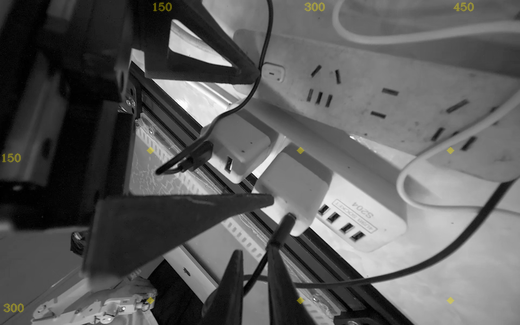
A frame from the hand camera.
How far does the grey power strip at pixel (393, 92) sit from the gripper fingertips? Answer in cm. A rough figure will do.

Around 11 centimetres

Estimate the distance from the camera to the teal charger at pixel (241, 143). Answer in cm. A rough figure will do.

Around 12 centimetres

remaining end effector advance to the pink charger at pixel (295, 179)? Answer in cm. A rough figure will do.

Around 4 centimetres

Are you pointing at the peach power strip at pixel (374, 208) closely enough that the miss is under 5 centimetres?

No

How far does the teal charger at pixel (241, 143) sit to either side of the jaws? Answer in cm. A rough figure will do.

1 centimetre left

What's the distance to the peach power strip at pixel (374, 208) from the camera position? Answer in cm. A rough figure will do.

Around 13 centimetres

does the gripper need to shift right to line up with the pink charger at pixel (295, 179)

Yes

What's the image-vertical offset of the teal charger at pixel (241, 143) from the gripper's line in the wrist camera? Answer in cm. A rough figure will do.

4 centimetres up

